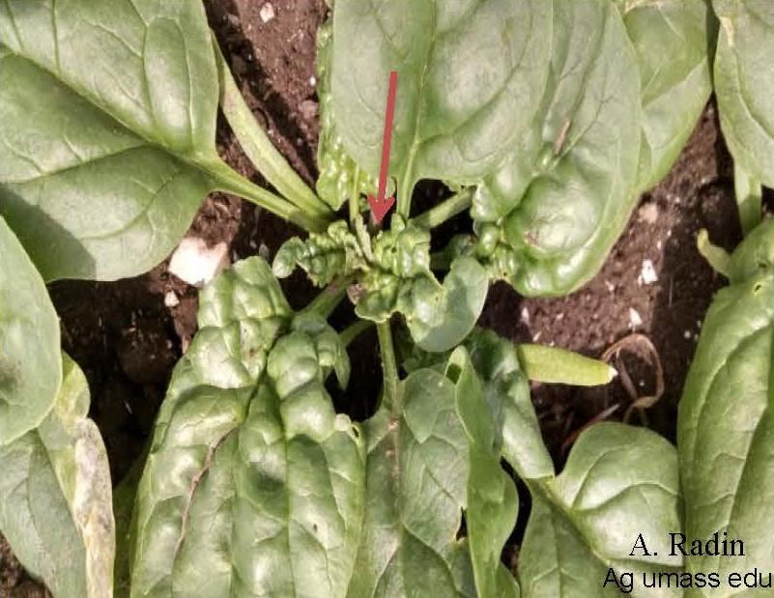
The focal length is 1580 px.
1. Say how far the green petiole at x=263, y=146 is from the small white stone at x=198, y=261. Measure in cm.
4.2
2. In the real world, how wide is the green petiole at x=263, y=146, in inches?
0.3
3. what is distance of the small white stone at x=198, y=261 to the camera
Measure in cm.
45.6
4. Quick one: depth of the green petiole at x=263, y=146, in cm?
43.7
